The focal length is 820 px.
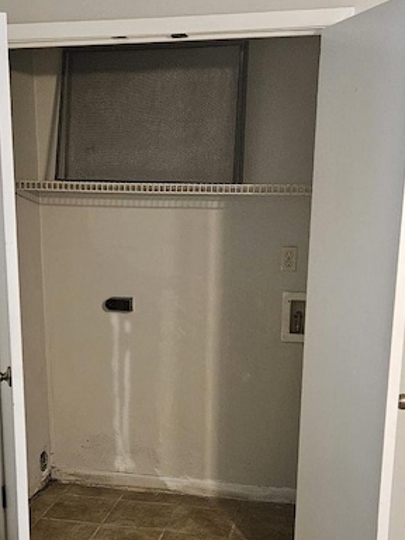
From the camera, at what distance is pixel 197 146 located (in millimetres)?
3977

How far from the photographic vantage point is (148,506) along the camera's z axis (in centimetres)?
409

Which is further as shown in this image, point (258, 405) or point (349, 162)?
point (258, 405)

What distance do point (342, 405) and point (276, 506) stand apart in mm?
1601

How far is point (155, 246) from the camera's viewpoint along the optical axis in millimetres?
4198

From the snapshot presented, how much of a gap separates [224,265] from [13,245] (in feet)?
5.45

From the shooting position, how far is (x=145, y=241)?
13.8 ft

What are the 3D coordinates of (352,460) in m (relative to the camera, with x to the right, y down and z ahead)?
(0.49, 0.62, 2.65)

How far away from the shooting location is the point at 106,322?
4.30m

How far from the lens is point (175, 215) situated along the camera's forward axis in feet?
13.6

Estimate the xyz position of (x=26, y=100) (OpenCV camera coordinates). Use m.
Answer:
(-0.87, -0.82, 4.13)

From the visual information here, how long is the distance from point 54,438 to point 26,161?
1.49 m

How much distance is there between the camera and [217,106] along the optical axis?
395 centimetres

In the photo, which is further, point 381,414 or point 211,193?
point 211,193

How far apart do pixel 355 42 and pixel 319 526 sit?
5.34 feet

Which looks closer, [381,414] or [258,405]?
[381,414]

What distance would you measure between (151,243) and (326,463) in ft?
5.70

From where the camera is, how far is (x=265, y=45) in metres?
3.98

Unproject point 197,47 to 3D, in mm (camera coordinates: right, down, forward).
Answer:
(-27, -1002, 3932)

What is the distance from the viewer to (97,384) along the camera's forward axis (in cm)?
435

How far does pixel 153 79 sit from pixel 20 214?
91cm
